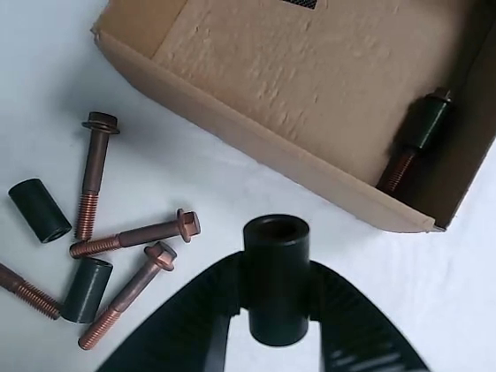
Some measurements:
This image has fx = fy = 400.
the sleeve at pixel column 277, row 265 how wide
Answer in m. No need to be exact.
0.02 m

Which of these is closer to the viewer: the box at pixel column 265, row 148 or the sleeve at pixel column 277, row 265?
the sleeve

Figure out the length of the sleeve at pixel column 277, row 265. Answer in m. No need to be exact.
0.04 m

